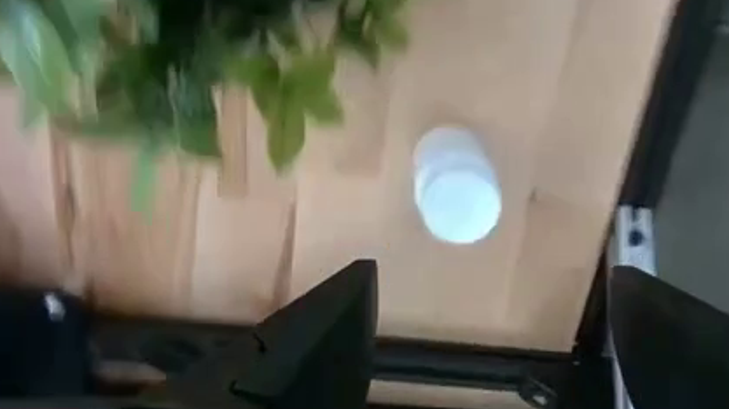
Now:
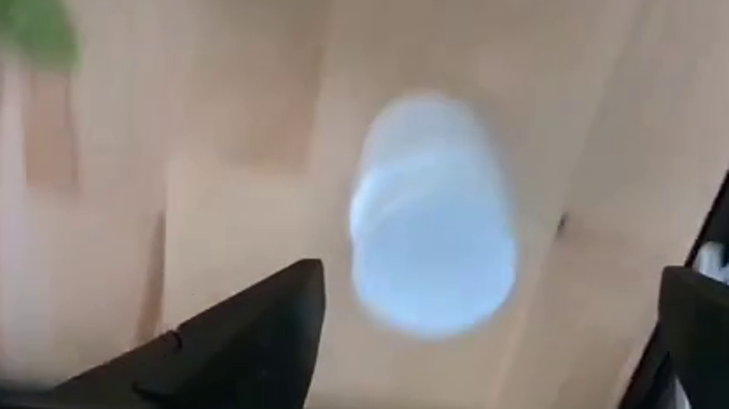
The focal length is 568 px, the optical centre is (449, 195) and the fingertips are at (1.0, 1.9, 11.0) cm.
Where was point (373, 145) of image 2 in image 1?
[420, 155]
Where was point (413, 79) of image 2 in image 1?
[441, 117]
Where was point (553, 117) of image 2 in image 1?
[520, 134]
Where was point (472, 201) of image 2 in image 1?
[479, 177]
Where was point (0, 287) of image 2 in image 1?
[196, 253]
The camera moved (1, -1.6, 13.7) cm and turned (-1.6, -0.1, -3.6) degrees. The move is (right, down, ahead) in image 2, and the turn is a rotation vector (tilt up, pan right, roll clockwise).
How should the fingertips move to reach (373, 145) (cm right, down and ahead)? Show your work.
Same point in image 1: (420, 155)
Lens distortion: small
Corrected for the turn = (420, 155) rotated by (1.6, 0.1, 3.6) degrees = (424, 137)
Shift in x = 424 − 373 = 51 px
Pixels from centre = 424 − 449 = -25 px
Depth = (focal length × move right − pixels from centre × move ahead) ÷ shift = (568 × 1 − (-25) × 13.7) ÷ 51 = (568 − (-342.5)) ÷ 51 = 910.5 ÷ 51 = 17.9 cm
Right of the camera = (x − centre x) × depth ÷ focal length = (373 − 449) × 17.9 ÷ 568 = -2.4 cm
Down from the camera = (y − centre y) × depth ÷ focal length = (145 − 195) × 17.9 ÷ 568 = -1.6 cm
Offset = (right, down, depth) − fingertips = (-2.4, -1.6, 17.9) − (1.0, 1.9, 11.0) = (-3.4, -3.5, 6.9) cm
Between the fingers? no
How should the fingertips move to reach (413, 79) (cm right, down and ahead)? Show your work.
Same point in image 1: (441, 117)
Lens distortion: small
Corrected for the turn = (441, 117) rotated by (1.6, 0.1, 3.6) degrees = (447, 100)
Shift in x = 447 − 413 = 34 px
Pixels from centre = 447 − 449 = -2 px
Depth = (focal length × move right − pixels from centre × move ahead) ÷ shift = (568 × 1 − (-2) × 13.7) ÷ 34 = (568 − (-27.4)) ÷ 34 = 595.4 ÷ 34 = 17.5 cm
Right of the camera = (x − centre x) × depth ÷ focal length = (413 − 449) × 17.5 ÷ 568 = -1.1 cm
Down from the camera = (y − centre y) × depth ÷ focal length = (79 − 195) × 17.5 ÷ 568 = -3.6 cm
Offset = (right, down, depth) − fingertips = (-1.1, -3.6, 17.5) − (1.0, 1.9, 11.0) = (-2.1, -5.5, 6.5) cm
Between the fingers? no
